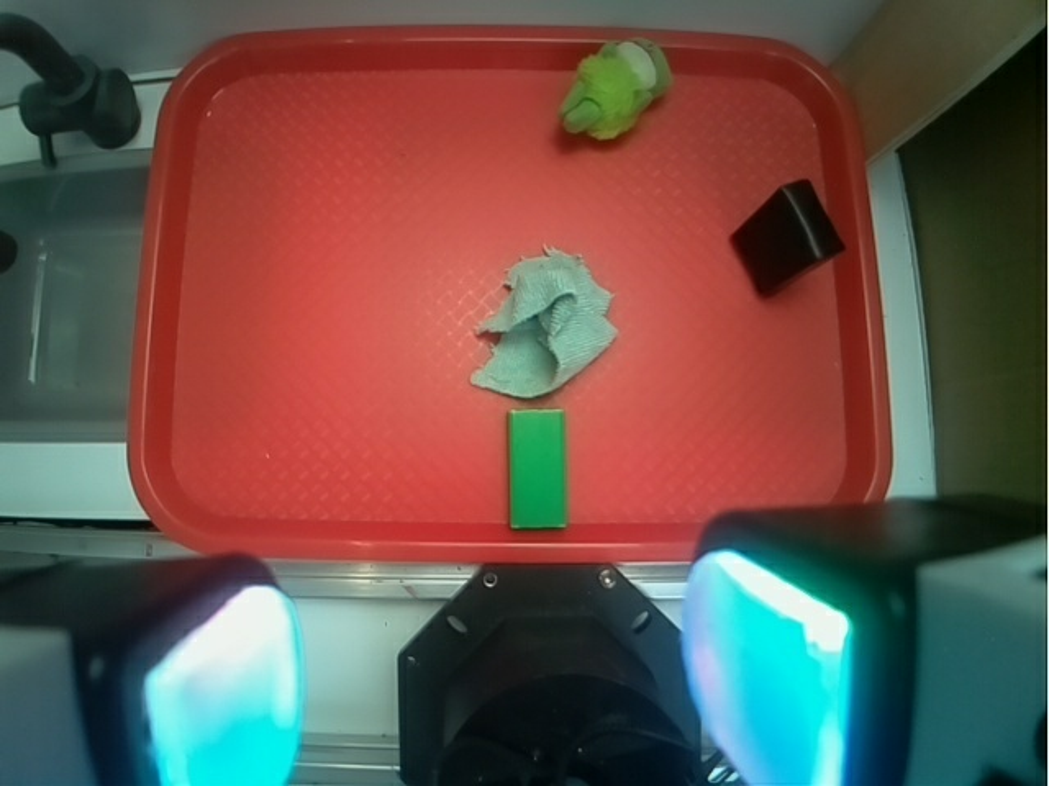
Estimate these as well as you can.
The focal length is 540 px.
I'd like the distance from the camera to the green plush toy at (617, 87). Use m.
0.280 metres
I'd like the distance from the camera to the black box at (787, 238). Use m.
0.266 metres
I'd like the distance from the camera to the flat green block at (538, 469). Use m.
0.279 metres
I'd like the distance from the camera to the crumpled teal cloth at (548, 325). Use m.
0.277 metres
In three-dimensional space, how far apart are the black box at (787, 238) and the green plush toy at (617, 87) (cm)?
11.9 centimetres
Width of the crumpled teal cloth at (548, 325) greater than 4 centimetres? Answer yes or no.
yes
